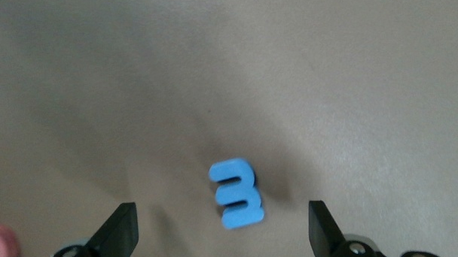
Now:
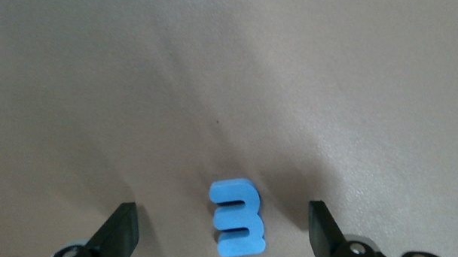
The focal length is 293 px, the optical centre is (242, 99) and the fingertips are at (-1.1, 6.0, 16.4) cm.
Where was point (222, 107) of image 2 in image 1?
[212, 98]
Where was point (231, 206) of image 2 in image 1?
[230, 182]
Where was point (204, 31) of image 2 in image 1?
[188, 34]
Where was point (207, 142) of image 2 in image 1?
[202, 128]
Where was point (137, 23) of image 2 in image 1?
[130, 35]
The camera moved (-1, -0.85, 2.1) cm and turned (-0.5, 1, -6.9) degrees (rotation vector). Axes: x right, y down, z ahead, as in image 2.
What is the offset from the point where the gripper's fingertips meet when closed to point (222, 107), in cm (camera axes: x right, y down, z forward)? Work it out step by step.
In image 1: (212, 98)
Lens distortion: small
Without the rotation = (212, 98) rotated by (0.5, -1, 6.9) degrees = (207, 92)
Parallax in x = 207 - 222 = -15 px
Pixels from centre = 207 - 242 = -35 px
Depth = (focal length * move right - pixels from centre * move ahead) / parallax = (293 * (-1) - (-35) * 2.1) / (-15) = (-293 - (-73.5)) / (-15) = -219.5 / (-15) = 14.6 cm
Right of the camera = (x - centre x) * depth / focal length = (222 - 242) * 14.6 / 293 = -1.0 cm
Down from the camera = (y - centre y) * depth / focal length = (107 - 99) * 14.6 / 293 = 0.4 cm
Offset = (right, down, depth) - fingertips = (-1.0, 0.4, 14.6) - (-1.1, 6.0, 16.4) = (0.1, -5.6, -1.8) cm
Would closing now pinch that exact spot? no
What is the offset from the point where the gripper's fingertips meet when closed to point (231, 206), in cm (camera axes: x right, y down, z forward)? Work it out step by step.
In image 1: (230, 182)
Lens distortion: small
Without the rotation = (230, 182) rotated by (0.5, -1, 6.9) degrees = (215, 177)
Parallax in y = 177 - 206 = -29 px
Pixels from centre = 177 - 99 = 78 px
Depth = (focal length * move down - pixels from centre * move ahead) / parallax = (293 * (-0.85) - 78 * 2.1) / (-29) = (-249.05 - 163.8) / (-29) = -412.85 / (-29) = 14.2 cm
Right of the camera = (x - centre x) * depth / focal length = (231 - 242) * 14.2 / 293 = -0.5 cm
Down from the camera = (y - centre y) * depth / focal length = (206 - 99) * 14.2 / 293 = 5.2 cm
Offset = (right, down, depth) - fingertips = (-0.5, 5.2, 14.2) - (-1.1, 6.0, 16.4) = (0.6, -0.8, -2.2) cm
Would closing now pinch that exact spot? maybe
